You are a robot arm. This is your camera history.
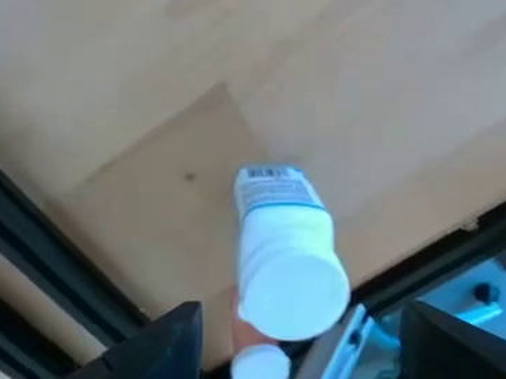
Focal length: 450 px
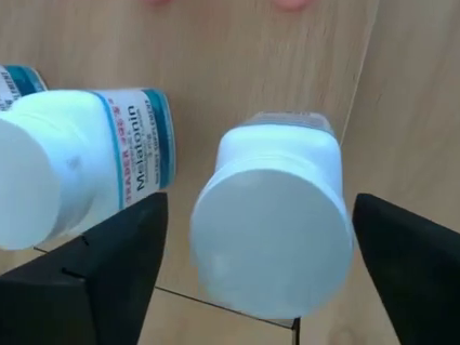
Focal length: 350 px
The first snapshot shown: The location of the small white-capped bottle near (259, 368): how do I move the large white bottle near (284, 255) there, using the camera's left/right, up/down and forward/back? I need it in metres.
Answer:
left 0.008, down 0.054 and forward 0.050
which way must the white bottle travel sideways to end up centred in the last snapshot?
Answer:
right
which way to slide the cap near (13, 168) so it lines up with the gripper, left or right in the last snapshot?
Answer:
right
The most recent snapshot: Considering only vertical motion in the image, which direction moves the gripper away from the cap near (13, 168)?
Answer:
down
